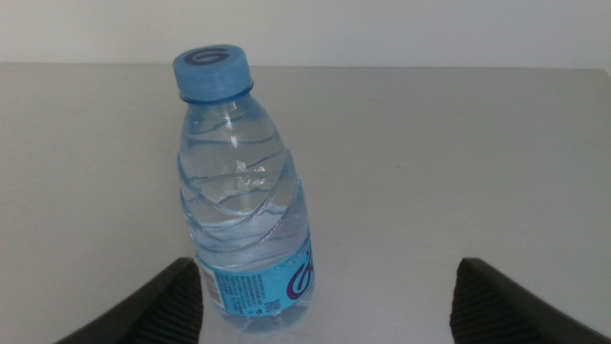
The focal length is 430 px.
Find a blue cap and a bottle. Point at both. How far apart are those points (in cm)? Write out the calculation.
Blue cap: pixel (211, 67), depth: about 18.8 cm
Bottle: pixel (242, 200), depth: about 20.0 cm
Difference in the image plane: about 6.0 cm
Depth difference = 20.0 - 18.8 = 1.2 cm
Distance = sqrt(difference in the image plane^2 + depth difference^2) = sqrt(6.0^2 + 1.2^2) = 6.1 cm
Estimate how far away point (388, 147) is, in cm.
41.3
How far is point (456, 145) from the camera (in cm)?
40.8
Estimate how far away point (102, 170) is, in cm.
41.1
